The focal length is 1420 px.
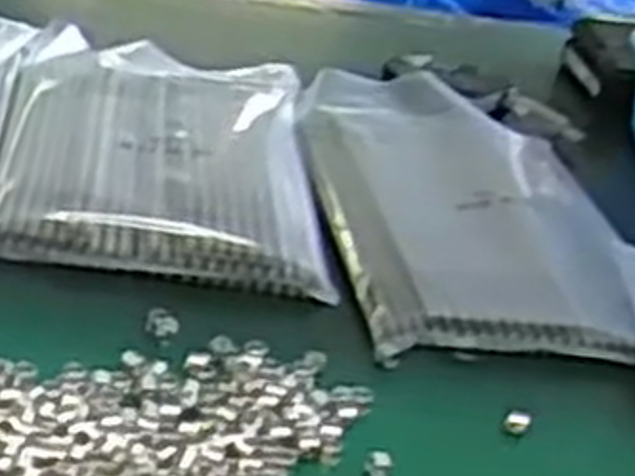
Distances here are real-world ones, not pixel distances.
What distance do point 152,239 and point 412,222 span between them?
163 mm

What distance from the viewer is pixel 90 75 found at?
94.0 centimetres

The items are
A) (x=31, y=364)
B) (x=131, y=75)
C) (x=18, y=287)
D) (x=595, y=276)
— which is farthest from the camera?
(x=131, y=75)

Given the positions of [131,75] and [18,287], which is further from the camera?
[131,75]

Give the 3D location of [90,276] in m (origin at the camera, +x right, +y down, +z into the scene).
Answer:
(-0.117, 0.020, 0.730)

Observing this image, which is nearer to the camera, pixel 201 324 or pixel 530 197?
pixel 201 324

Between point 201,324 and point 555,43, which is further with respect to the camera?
point 555,43

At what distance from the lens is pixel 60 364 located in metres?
0.639

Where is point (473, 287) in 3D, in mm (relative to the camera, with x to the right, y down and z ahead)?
(82, 26, 766)

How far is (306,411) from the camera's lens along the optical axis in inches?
25.45

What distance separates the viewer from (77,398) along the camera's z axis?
617 millimetres

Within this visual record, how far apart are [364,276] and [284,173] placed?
0.371 feet

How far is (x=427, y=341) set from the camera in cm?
73.4

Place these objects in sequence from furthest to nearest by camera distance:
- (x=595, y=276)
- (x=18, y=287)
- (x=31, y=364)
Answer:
(x=595, y=276) > (x=18, y=287) > (x=31, y=364)

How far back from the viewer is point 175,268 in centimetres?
74.4

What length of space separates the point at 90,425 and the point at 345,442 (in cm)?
11.4

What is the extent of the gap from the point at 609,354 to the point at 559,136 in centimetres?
31.8

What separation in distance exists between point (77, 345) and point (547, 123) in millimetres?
504

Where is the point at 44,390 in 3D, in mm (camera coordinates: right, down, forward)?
(-119, 67, 616)

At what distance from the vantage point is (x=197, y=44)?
3.580ft

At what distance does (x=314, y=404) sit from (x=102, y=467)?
122 mm

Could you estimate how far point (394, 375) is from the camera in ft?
2.323

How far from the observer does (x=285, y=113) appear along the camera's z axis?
3.115 ft
